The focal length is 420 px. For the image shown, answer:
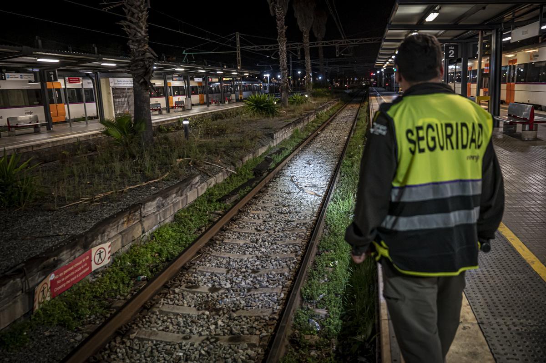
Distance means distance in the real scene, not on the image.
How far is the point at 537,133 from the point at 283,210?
374 inches

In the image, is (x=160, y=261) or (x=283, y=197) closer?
(x=160, y=261)

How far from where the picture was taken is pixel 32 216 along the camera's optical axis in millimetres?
6207

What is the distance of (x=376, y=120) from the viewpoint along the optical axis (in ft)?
6.79

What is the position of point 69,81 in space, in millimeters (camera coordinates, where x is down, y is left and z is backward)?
(-5096, 10318, -21125)

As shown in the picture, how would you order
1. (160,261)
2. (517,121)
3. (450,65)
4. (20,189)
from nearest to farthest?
1. (160,261)
2. (20,189)
3. (517,121)
4. (450,65)

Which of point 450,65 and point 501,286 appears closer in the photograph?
point 501,286

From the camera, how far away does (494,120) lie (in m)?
13.9

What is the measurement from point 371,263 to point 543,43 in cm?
1686

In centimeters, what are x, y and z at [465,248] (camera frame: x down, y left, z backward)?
(34, -98, -212)

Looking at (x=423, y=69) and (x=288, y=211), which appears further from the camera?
(x=288, y=211)

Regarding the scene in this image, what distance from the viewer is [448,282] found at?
7.16ft

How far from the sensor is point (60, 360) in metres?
3.53

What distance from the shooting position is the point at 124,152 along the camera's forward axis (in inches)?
407

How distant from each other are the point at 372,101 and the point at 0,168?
34194 millimetres

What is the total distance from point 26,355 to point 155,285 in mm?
1380

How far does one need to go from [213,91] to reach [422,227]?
45252 millimetres

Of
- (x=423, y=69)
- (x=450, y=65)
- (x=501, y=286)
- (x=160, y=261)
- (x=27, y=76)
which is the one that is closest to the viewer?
(x=423, y=69)

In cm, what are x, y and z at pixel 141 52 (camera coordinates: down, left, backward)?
(-332, 337, -1068)

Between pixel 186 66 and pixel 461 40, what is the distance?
16.9 m

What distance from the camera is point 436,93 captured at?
2.08 m

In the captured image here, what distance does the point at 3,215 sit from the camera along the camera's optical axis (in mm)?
6242

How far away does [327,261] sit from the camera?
17.6ft
